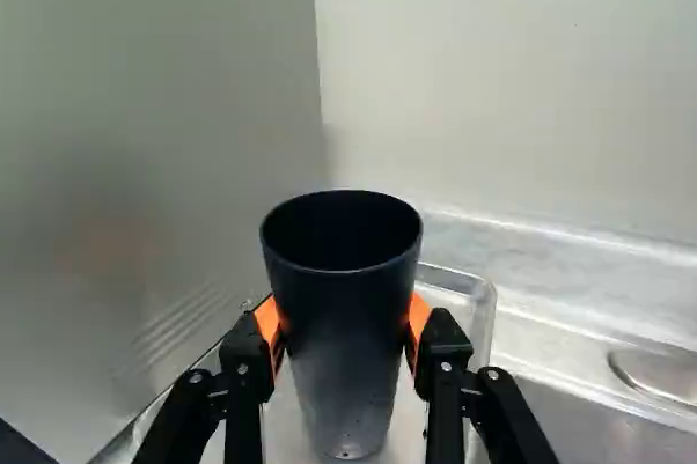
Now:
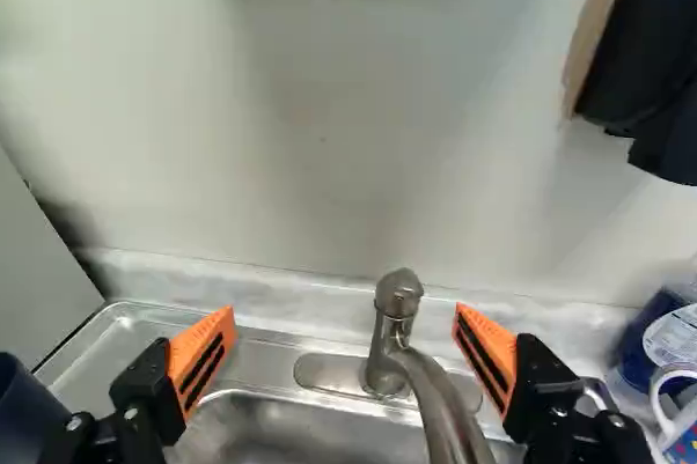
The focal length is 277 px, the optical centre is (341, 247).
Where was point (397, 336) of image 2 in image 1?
out of view
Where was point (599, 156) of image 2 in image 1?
out of view
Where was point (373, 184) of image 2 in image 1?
out of view
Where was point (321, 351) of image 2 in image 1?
[639, 348]
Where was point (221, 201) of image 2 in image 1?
[537, 115]
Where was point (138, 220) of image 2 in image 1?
[394, 147]
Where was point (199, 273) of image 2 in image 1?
[453, 218]
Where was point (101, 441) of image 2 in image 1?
on the gripper
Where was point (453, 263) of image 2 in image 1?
out of view
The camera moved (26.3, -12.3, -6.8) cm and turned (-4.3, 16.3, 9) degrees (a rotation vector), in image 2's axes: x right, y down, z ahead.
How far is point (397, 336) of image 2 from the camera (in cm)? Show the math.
In image 1: out of view, so can't triangulate
Estimated depth ~ 29.8 cm
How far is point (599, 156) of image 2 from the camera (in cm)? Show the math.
In image 1: out of view, so can't triangulate
Estimated depth ~ 28.0 cm
